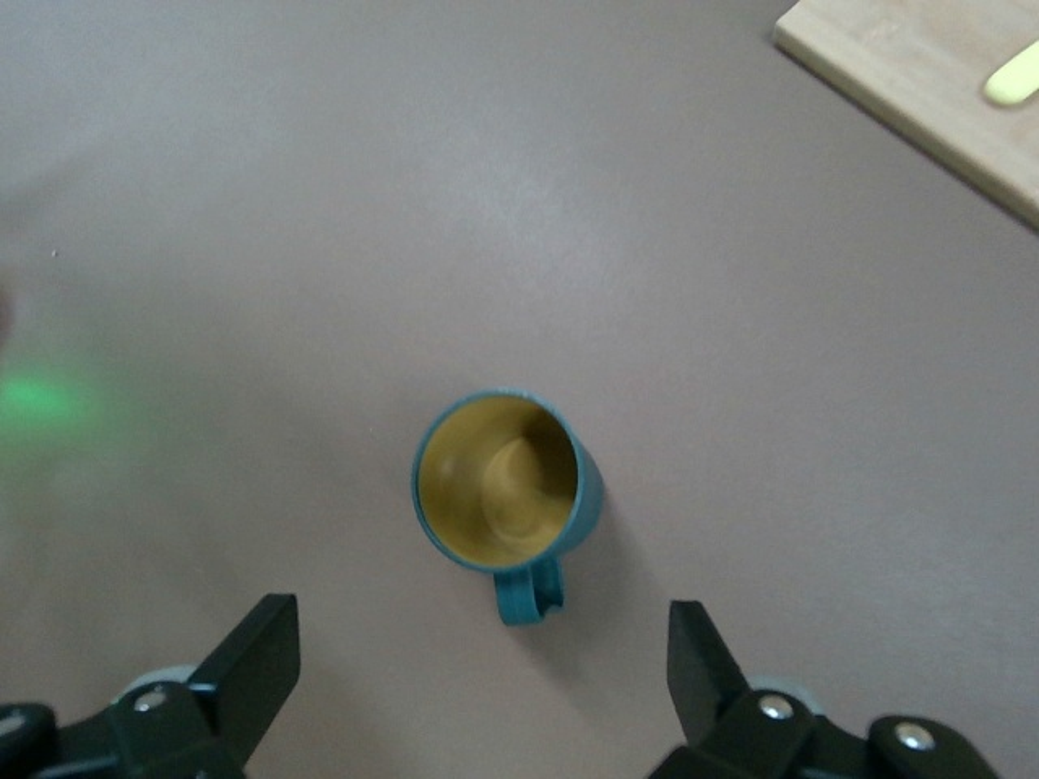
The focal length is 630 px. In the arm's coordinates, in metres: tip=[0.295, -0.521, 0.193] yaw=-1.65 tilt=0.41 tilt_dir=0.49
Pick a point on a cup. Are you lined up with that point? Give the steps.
Cup: at (507, 486)
Where the gripper would land: (591, 593)
Error right in the picture ≈ -0.048 m
Error up in the picture ≈ 0.063 m
Picture right, in the arm's axes = (cos(yaw), sin(yaw)) = (cos(-1.65), sin(-1.65)) = (-0.079, -0.997)
Picture up, in the arm's axes = (-sin(yaw), cos(yaw)) = (0.997, -0.079)
Move = error right × picture right + error up × picture up = -0.048 × (-0.079, -0.997) + 0.063 × (0.997, -0.079) = (0.067, 0.043) m
New position = tip + move = (0.295, -0.521) + (0.067, 0.043) = (0.362, -0.478) m
Length of the move = √(0.067² + 0.043²) = 0.080 m
Lined up (within 0.02 m)? 0.080 ≥ 0.02, so no
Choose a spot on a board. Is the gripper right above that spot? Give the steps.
Board: at (914, 60)
Where the gripper would land: (591, 593)
Error right in the picture ≈ 0.207 m
Error up in the picture ≈ 0.297 m
Picture right, in the arm's axes = (cos(yaw), sin(yaw)) = (cos(-1.65), sin(-1.65)) = (-0.079, -0.997)
Picture up, in the arm's axes = (-sin(yaw), cos(yaw)) = (0.997, -0.079)
Move = error right × picture right + error up × picture up = 0.207 × (-0.079, -0.997) + 0.297 × (0.997, -0.079) = (0.280, -0.230) m
New position = tip + move = (0.295, -0.521) + (0.280, -0.230) = (0.575, -0.751) m
Length of the move = √(0.280² + (-0.230)²) = 0.362 m
Lined up (within 0.02 m)? 0.362 ≥ 0.02, so no
